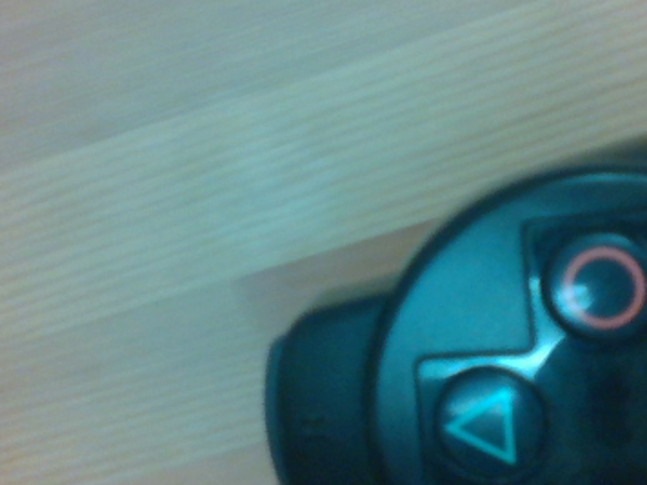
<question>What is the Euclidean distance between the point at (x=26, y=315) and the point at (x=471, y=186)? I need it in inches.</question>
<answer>I'd say 4.6 inches.</answer>
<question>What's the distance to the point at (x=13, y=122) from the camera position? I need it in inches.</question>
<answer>Around 10.9 inches.</answer>
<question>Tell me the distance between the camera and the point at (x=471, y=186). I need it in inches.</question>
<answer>Close to 10.6 inches.</answer>
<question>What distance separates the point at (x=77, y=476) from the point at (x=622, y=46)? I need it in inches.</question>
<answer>About 6.8 inches.</answer>
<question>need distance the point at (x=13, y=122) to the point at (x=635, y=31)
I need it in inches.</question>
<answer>About 6.0 inches, straight-line.</answer>
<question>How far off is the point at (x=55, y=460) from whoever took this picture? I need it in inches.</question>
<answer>It's 11.2 inches away.</answer>
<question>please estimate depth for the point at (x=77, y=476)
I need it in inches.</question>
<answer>The depth is 11.2 inches.</answer>
